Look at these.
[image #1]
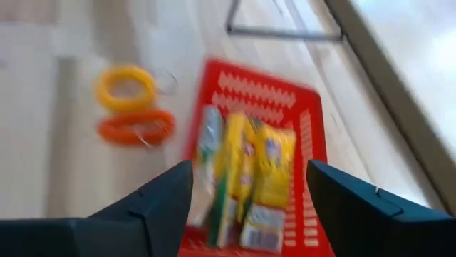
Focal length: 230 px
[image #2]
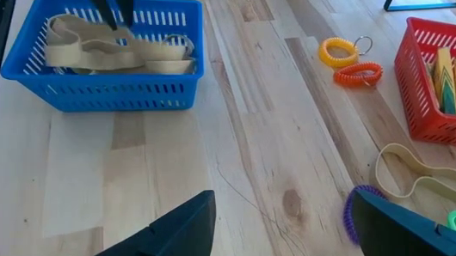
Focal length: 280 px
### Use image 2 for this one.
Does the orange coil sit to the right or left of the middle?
right

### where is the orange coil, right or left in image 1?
left

